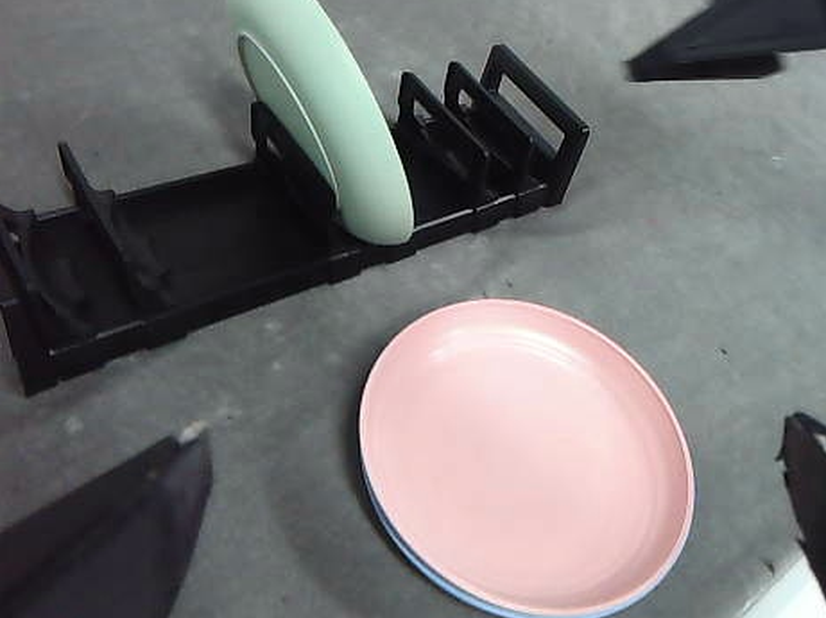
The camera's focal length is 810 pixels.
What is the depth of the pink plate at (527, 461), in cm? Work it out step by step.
Actual span ≈ 20.0 cm
Opposite edges: (400, 334), (653, 587)
Span in pixels = √((653 − 400)² + (587 − 334)²) = 358 px
Depth = focal length × actual span / span in pixels = 810 × 20.0 / 358 = 45.3 cm
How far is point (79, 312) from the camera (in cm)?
47.9
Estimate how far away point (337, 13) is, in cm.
78.6
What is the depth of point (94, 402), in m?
0.456
